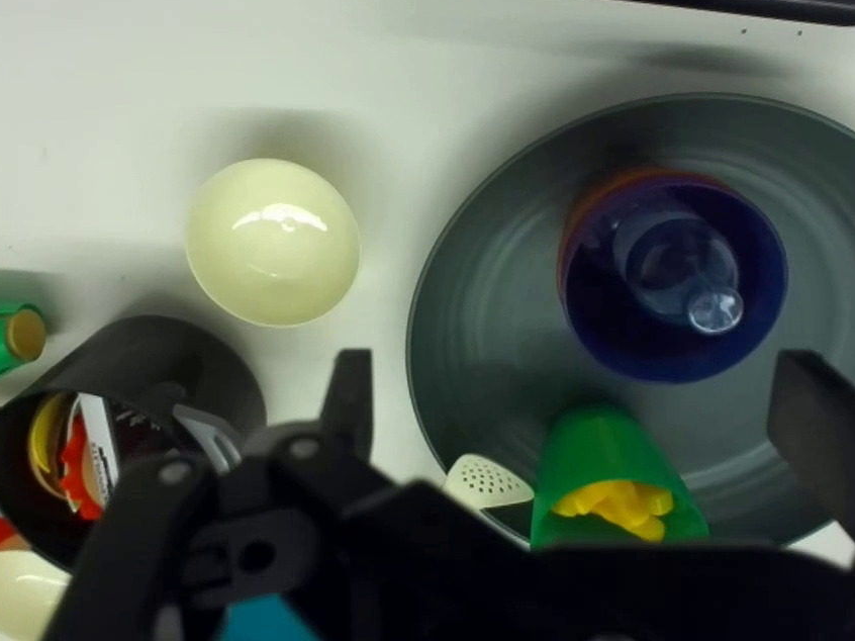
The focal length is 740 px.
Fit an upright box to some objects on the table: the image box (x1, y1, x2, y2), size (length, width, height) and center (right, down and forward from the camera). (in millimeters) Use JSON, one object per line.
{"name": "cream bowl", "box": [186, 159, 360, 327], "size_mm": [80, 76, 36], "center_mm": [-72, -42, 360]}

